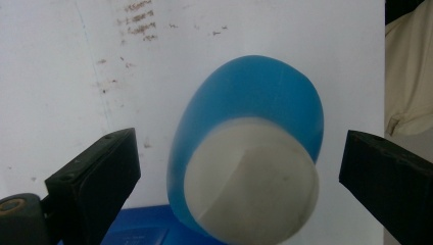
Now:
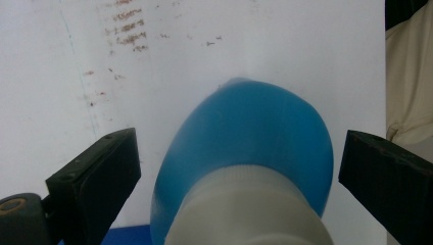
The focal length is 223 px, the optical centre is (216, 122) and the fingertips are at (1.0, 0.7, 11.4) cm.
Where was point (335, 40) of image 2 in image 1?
[336, 30]
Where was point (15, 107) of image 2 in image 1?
[33, 94]
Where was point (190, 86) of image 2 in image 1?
[196, 73]
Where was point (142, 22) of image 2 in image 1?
[152, 13]
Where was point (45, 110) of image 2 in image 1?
[61, 97]
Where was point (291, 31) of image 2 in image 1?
[294, 21]
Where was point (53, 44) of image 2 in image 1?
[68, 34]
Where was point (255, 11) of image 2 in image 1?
[260, 3]
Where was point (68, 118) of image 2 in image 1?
[83, 105]
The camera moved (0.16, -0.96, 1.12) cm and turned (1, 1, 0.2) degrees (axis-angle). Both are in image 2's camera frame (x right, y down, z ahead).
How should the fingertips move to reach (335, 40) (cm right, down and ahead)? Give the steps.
Match in image 1: (336, 30)
Lens distortion: small
Without the rotation = (336, 30) rotated by (-1, -1, -0.2) degrees = (330, 35)
Shift in x = 330 − 335 = -5 px, too small to triangulate
Depth by eye ≈ 19.6 cm
Right of the camera ≈ 10.6 cm
Down from the camera ≈ -7.4 cm
From the fingertips = (right, down, depth) − fingertips = (10.6, -7.4, 19.6) − (1.0, 0.7, 11.4) = (9.6, -8.1, 8.2) cm
Would the fingertips close on that exact spot? no
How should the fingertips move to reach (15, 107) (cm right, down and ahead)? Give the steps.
Match in image 1: (33, 94)
Lens distortion: small
Without the rotation = (33, 94) rotated by (-1, -1, -0.2) degrees = (27, 98)
Shift in x = 27 − 15 = 12 px
Pixels from centre = 27 − 216 = -189 px
Depth = (focal length × move right − pixels from centre × move ahead) / shift = (223 × 0.16 − (-189) × 1.12) / 12 = (35.68 − (-211.68)) / 12 = 247.36 / 12 = 20.6 cm
Right of the camera ≈ -18.8 cm
Down from the camera ≈ -1.4 cm
From the fingertips = (right, down, depth) − fingertips = (-18.8, -1.4, 20.6) − (1.0, 0.7, 11.4) = (-19.8, -2.1, 9.2) cm
Would the fingertips close on that exact spot? no
